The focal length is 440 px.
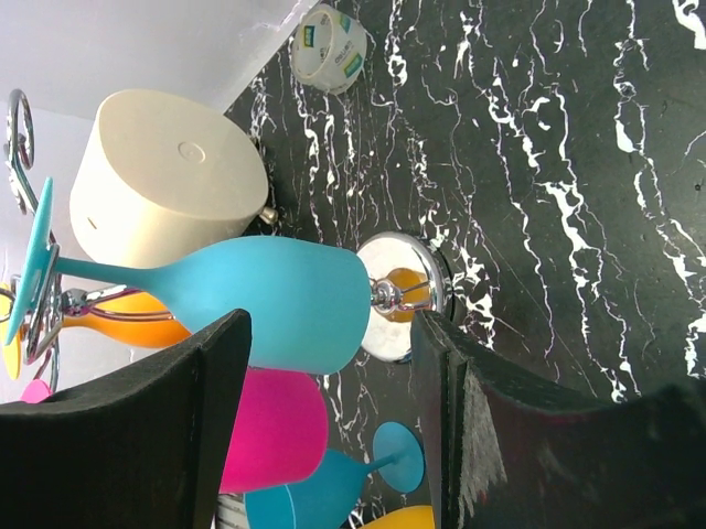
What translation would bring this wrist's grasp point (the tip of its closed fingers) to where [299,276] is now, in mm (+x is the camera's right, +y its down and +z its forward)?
(-21, -13, 85)

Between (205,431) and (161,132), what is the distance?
579 mm

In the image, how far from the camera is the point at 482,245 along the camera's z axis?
40.3 cm

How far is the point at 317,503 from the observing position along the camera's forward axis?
352mm

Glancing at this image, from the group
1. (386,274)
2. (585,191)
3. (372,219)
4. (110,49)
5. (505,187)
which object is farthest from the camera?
(110,49)

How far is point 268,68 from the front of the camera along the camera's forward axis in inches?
27.88

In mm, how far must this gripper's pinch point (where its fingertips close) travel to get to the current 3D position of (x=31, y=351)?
124

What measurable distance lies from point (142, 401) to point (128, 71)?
2.698 feet

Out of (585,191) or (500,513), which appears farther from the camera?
(585,191)

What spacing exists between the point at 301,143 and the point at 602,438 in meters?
0.623

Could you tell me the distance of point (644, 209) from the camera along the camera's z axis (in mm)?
304

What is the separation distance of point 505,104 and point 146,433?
15.76 inches

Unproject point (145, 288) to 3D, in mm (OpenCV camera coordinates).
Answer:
(-104, 10, 216)

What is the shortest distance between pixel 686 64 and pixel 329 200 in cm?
38.9

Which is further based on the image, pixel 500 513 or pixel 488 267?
pixel 488 267

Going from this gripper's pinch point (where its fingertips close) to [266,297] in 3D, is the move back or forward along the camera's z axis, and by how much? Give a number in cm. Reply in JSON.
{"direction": "forward", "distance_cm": 7.7}

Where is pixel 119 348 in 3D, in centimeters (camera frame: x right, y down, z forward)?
(-41.9, 14.4, 77.1)

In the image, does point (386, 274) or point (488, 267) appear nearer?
point (488, 267)

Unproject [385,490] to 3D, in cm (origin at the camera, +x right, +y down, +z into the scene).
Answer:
(3.6, 25.2, 48.8)

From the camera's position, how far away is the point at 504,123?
388 millimetres

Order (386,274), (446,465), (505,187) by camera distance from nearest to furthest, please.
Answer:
(446,465) < (505,187) < (386,274)

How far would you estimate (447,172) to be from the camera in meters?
0.434

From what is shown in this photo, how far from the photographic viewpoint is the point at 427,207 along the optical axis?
1.484 ft

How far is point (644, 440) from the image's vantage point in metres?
0.041

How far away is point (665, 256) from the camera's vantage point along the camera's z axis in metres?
0.294

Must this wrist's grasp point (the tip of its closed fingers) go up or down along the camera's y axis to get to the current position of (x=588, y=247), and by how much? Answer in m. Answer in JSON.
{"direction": "up", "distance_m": 0.033}

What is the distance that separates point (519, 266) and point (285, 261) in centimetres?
22.9
